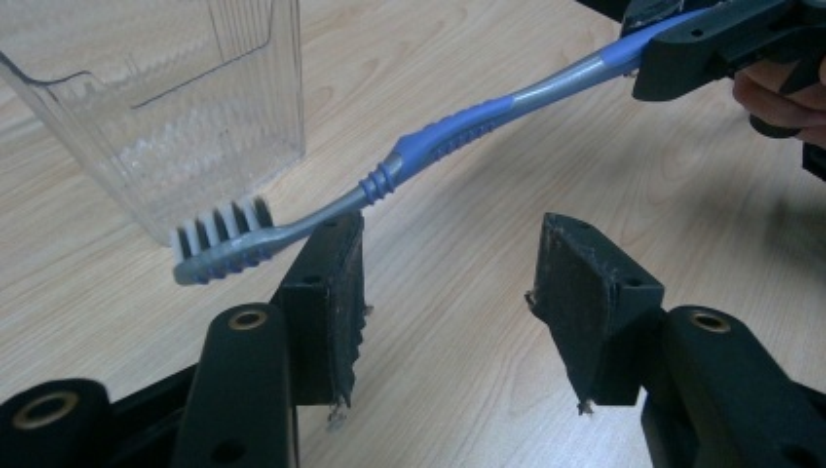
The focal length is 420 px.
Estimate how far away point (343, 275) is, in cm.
7.9
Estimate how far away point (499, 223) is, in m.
0.26
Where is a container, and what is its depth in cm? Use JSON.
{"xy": [158, 80], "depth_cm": 24.6}
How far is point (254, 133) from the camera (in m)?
0.22
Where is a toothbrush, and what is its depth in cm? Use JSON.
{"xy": [230, 238], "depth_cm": 11.3}
